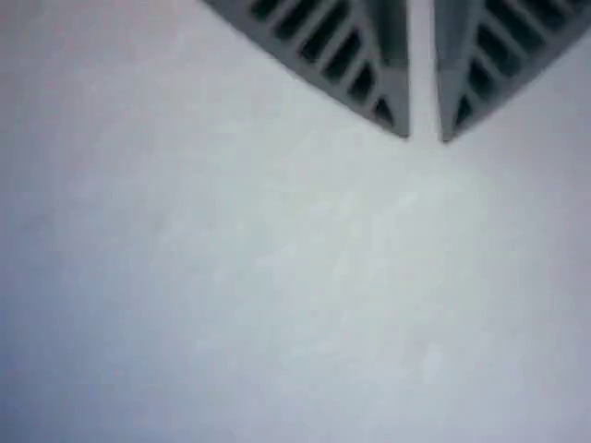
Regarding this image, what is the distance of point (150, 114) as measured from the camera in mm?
196

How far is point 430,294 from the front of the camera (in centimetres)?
16.6

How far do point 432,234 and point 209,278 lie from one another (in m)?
0.094

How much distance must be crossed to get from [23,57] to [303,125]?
5.67 inches

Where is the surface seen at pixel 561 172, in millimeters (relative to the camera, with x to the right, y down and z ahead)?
(119, -19, 182)

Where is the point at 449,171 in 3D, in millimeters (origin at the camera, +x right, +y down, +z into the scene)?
(71, -20, 183)

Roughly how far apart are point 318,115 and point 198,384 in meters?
0.125

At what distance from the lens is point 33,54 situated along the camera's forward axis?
0.686ft

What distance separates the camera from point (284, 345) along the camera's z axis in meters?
0.162

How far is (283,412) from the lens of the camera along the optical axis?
0.154 metres

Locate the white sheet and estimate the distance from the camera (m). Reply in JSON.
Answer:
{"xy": [278, 295], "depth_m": 0.168}

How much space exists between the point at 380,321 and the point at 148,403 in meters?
0.093

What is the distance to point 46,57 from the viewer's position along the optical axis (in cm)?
20.8

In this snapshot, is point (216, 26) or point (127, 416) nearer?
point (127, 416)

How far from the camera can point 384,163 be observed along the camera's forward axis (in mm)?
185

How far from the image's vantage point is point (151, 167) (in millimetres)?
187
